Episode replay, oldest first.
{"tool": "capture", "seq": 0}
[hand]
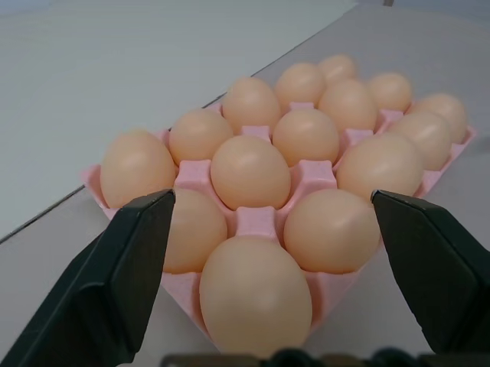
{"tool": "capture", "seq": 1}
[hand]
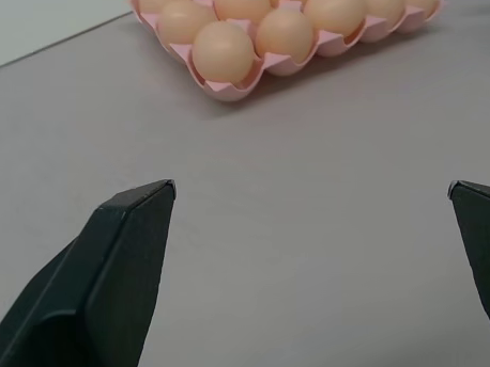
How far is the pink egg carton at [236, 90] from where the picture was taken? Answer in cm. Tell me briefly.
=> Maybe 25.9cm.
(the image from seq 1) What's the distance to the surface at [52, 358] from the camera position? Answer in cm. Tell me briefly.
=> Close to 6.1cm.
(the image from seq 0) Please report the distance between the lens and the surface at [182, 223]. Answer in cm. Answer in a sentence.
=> The camera is 12.3cm from the surface at [182, 223].
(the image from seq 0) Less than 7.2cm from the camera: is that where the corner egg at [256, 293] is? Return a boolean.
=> false
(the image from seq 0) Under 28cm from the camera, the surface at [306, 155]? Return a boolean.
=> true
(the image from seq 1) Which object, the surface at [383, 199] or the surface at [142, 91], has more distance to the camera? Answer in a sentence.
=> The surface at [142, 91], it's more distant.
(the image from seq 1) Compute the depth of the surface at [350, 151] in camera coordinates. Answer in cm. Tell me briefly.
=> 25.4cm from the camera.
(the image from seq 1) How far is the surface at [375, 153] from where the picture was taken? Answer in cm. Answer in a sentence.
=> The surface at [375, 153] sits about 25.2cm away.
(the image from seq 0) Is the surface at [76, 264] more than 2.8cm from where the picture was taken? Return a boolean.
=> true
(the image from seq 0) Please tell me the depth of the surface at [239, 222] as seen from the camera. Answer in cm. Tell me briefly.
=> Approximately 13.7cm.
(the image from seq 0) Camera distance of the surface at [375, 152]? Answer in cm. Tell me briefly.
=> Looks like 15.2cm.
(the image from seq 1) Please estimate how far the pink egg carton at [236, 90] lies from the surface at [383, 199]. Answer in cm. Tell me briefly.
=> Close to 11.0cm.
